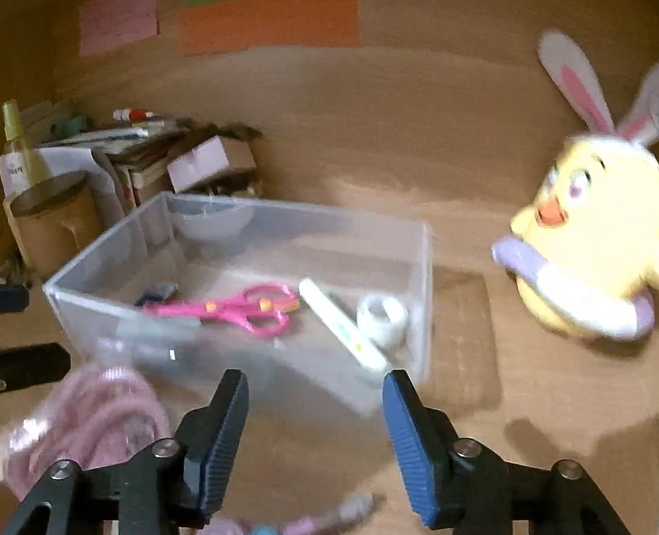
### Find the depth of the white tube.
10.2 in

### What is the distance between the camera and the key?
key not found

